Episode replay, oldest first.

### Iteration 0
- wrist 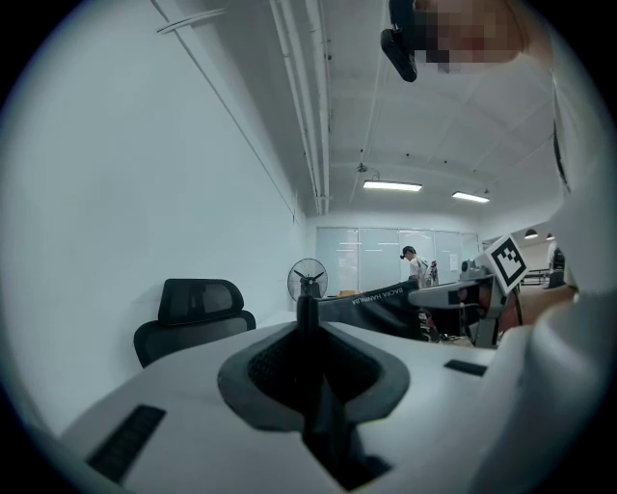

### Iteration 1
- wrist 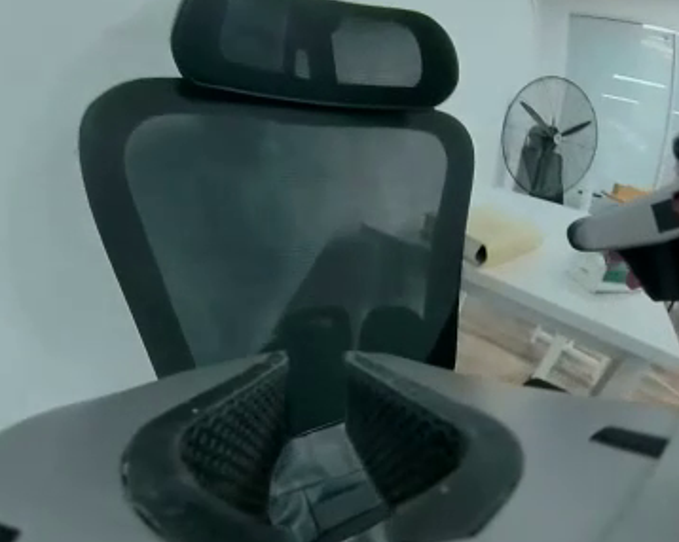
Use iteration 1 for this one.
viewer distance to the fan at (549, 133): 1.5m
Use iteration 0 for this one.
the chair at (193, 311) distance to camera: 0.5m
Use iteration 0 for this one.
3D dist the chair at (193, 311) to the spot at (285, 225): 1.7m
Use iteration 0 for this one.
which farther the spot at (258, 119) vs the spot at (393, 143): the spot at (393, 143)
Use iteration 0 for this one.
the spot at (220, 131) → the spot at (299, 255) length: 2.5m
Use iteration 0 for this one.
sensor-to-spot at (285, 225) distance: 2.1m
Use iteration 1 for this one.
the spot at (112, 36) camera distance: 0.2m
